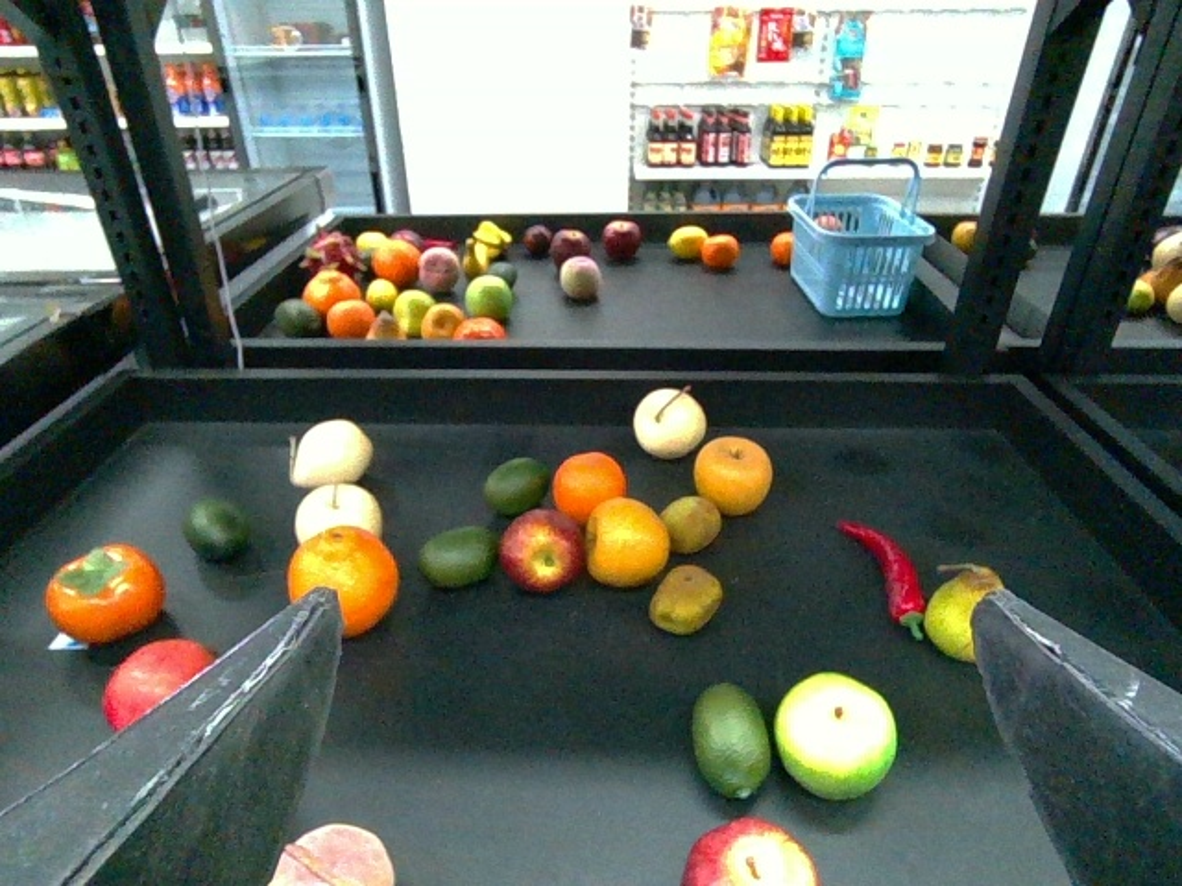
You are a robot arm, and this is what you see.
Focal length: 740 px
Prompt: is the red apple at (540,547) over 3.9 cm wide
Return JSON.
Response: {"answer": true}

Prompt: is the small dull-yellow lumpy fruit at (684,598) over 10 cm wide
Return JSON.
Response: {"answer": false}

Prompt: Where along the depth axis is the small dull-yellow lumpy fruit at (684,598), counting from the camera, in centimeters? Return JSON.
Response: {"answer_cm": 66.0}

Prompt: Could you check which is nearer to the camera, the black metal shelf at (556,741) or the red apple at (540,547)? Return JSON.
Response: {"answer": "black metal shelf"}

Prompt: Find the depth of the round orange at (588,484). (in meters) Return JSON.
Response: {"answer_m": 0.781}

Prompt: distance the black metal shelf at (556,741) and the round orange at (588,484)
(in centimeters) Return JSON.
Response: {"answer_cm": 28.3}

